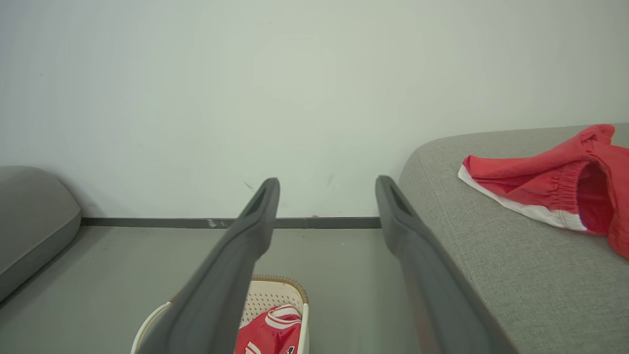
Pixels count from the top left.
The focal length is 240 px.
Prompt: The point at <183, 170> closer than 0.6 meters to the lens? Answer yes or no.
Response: No

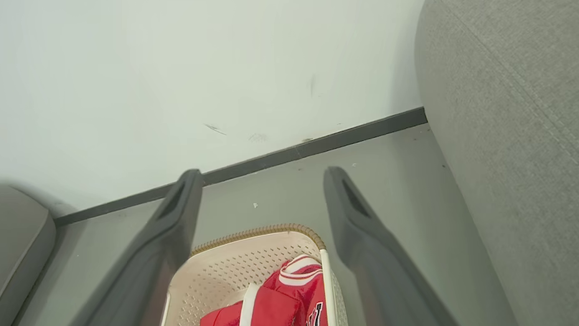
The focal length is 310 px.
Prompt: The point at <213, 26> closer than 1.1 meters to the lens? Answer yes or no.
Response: Yes

